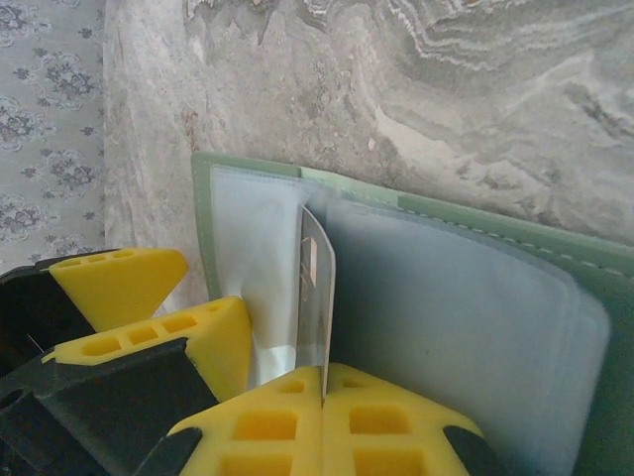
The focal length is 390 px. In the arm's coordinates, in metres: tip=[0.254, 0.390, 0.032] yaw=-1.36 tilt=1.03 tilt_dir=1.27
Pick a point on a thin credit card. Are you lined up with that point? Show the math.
Thin credit card: at (317, 297)
Where the gripper would land if it went straight down: (366, 372)
Gap right in the image ≈ -0.013 m
Gap up in the image ≈ 0.018 m
Image right, in the arm's axes = (cos(yaw), sin(yaw)) = (cos(-1.36), sin(-1.36)) = (0.209, -0.978)
Image up, in the arm's axes = (-sin(yaw), cos(yaw)) = (0.978, 0.209)
Move = gap right × image right + gap up × image up = -0.013 × (0.209, -0.978) + 0.018 × (0.978, 0.209) = (0.015, 0.016) m
Target = tip + move = (0.254, 0.390) + (0.015, 0.016) = (0.269, 0.406) m
Length of the move = √(0.015² + 0.016²) = 0.022 m
Lined up (within 0.02 m)? 0.022 ≥ 0.02, so no
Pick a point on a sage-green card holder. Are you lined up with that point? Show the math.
Sage-green card holder: at (495, 231)
Where the gripper would land if it went straight down: (366, 372)
Gap right in the image ≈ 0.036 m
Gap up in the image ≈ 0.036 m
Image right, in the arm's axes = (cos(yaw), sin(yaw)) = (cos(-1.36), sin(-1.36)) = (0.209, -0.978)
Image up, in the arm's axes = (-sin(yaw), cos(yaw)) = (0.978, 0.209)
Move = gap right × image right + gap up × image up = 0.036 × (0.209, -0.978) + 0.036 × (0.978, 0.209) = (0.043, -0.028) m
Target = tip + move = (0.254, 0.390) + (0.043, -0.028) = (0.297, 0.362) m
Length of the move = √(0.043² + (-0.028)²) = 0.051 m
Lined up (within 0.02 m)? 0.051 ≥ 0.02, so no
